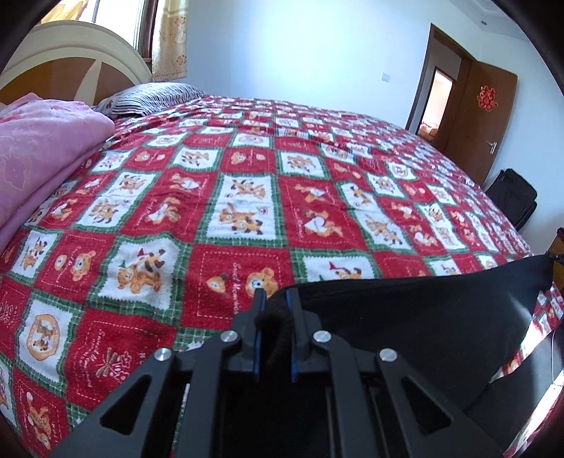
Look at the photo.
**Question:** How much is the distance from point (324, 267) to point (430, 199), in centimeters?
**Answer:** 38.4 centimeters

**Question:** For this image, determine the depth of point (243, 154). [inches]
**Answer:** 14.8 inches

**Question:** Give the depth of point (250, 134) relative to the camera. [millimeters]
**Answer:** 465 millimeters

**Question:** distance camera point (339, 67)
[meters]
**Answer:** 1.540 meters

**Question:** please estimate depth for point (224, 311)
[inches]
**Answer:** 6.1 inches

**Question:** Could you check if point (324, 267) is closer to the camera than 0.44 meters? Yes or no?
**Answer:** yes

